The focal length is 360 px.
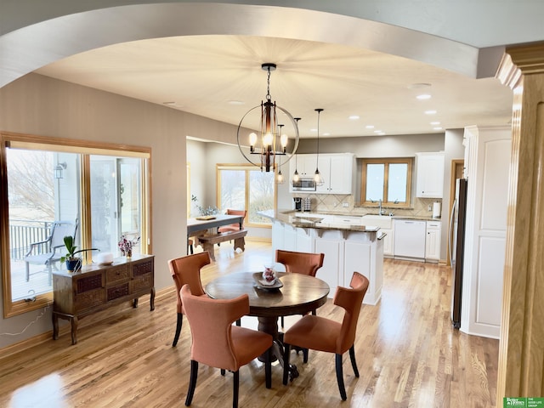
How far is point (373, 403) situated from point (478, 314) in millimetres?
1988

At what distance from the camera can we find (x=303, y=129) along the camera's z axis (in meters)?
7.43

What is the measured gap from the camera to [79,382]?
3.05 m

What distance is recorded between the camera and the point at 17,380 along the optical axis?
3.07 m

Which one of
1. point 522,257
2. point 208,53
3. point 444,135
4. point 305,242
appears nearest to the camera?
point 522,257

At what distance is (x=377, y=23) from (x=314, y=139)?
784cm

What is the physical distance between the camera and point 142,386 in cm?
300

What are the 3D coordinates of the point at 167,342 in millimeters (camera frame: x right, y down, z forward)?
(-1098, 1466, 3795)

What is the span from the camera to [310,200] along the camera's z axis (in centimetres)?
927

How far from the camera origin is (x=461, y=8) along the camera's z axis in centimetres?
126

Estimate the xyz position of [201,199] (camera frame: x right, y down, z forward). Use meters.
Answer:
(-2.04, -0.13, 10.33)

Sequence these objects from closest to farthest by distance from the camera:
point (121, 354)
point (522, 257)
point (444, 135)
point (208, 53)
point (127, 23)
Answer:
1. point (522, 257)
2. point (127, 23)
3. point (208, 53)
4. point (121, 354)
5. point (444, 135)

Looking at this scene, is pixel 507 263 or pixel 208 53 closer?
pixel 507 263

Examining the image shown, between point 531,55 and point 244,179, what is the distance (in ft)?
30.1

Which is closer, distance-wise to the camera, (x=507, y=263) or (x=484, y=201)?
(x=507, y=263)

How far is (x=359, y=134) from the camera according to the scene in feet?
26.8

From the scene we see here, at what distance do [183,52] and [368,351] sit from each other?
329 cm

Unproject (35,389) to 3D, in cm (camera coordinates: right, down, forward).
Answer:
(-193, 151, 293)

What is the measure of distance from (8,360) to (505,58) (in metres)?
4.40

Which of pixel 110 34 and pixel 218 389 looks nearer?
pixel 110 34

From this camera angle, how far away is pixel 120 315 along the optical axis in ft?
14.8

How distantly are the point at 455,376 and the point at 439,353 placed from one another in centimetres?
44

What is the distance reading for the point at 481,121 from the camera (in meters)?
6.09
